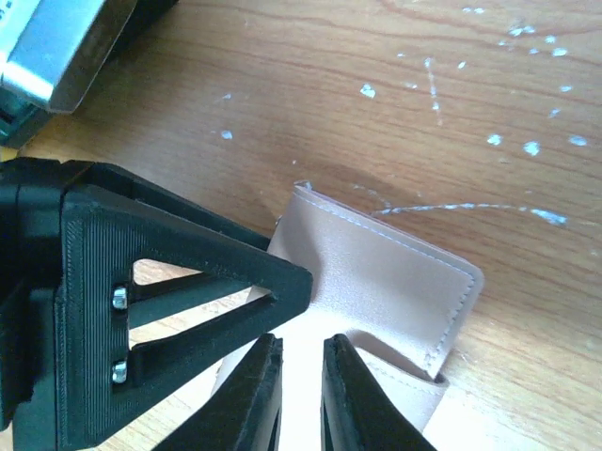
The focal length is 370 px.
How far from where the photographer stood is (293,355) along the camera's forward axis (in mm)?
140

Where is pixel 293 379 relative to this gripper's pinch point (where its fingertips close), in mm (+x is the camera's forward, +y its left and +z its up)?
(45, 4, -27)

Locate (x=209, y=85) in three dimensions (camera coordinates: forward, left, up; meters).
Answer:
(0.178, 0.044, 0.068)

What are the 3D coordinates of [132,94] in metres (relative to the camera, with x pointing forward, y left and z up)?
(0.196, 0.091, 0.070)

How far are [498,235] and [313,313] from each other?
0.240 feet

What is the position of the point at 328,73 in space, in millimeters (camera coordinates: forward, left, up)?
(157, -12, 64)

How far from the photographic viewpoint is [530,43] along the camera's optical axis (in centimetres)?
13.0

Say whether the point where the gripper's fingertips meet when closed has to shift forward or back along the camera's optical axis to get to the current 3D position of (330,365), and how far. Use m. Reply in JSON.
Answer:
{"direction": "back", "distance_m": 0.019}

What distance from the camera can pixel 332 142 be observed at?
6.14 inches

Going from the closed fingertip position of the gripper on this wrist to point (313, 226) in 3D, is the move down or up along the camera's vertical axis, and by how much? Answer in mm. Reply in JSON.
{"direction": "up", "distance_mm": 31}

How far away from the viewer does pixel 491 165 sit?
0.440 feet

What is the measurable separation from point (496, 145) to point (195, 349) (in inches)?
4.92

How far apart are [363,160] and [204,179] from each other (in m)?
0.078

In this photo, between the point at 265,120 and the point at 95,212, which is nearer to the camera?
the point at 95,212

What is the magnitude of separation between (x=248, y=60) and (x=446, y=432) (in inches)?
7.01

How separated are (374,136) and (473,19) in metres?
0.055

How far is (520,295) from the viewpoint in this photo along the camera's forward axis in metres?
0.131

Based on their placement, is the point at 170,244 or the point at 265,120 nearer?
the point at 170,244

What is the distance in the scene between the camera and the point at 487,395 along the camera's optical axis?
0.441 ft

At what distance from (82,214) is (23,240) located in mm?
17

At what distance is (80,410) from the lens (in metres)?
0.090

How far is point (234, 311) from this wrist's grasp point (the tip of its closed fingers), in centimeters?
3.6

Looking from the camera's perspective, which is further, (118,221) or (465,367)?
(465,367)

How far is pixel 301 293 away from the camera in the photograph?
0.424 ft

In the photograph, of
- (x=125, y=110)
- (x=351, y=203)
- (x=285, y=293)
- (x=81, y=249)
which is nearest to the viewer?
(x=81, y=249)

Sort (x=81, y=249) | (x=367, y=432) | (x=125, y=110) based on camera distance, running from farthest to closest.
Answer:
(x=125, y=110), (x=81, y=249), (x=367, y=432)

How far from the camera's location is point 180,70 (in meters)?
0.185
